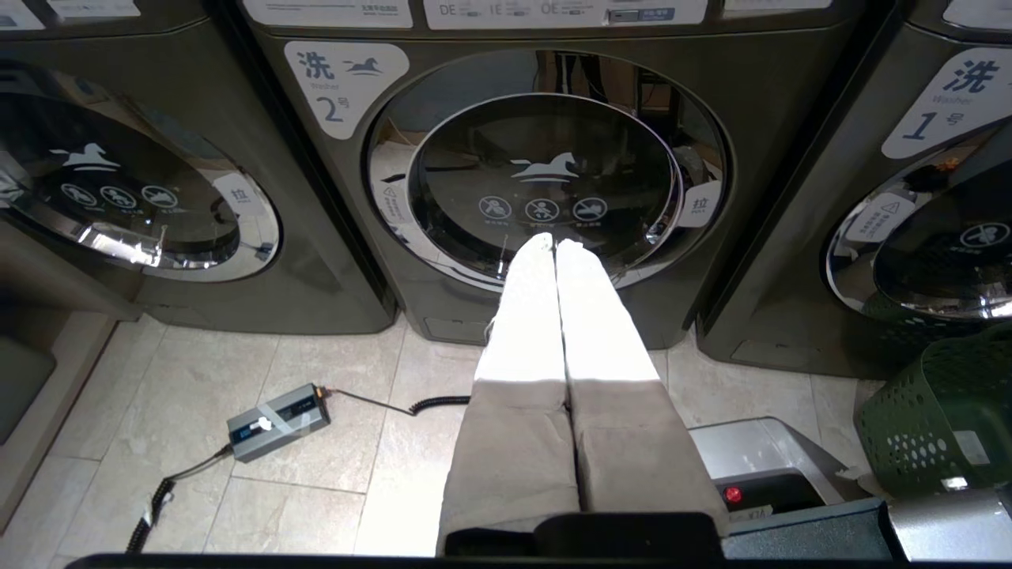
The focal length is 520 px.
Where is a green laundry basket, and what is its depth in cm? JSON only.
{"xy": [936, 417], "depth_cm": 87.4}
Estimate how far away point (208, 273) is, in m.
1.066
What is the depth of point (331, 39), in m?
0.572
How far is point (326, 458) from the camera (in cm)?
120.6
